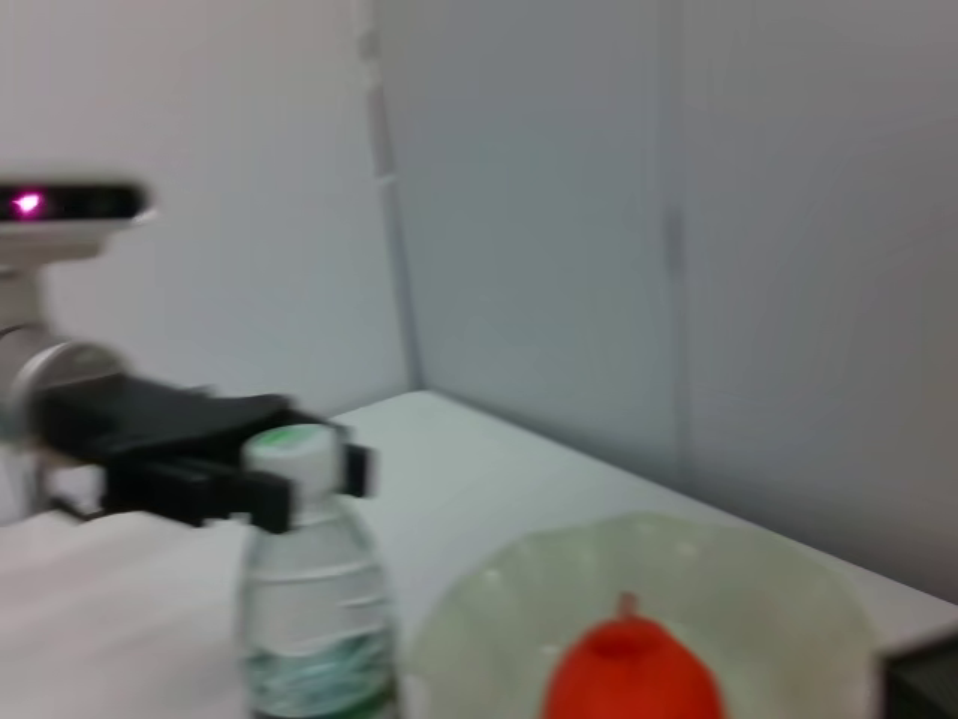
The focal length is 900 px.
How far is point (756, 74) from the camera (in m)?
0.563
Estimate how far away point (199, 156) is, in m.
0.826
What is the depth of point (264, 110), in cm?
85.0
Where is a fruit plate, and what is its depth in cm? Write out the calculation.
Pixel: (776, 625)
Edge pixels: (431, 616), (865, 616)
Apparent span = 865 - 431 = 434 px
Physical span ≈ 21.1 cm
Distance from the camera = focal length * physical span / apparent span = 900 * 21.1 / 434 = 43.8 cm
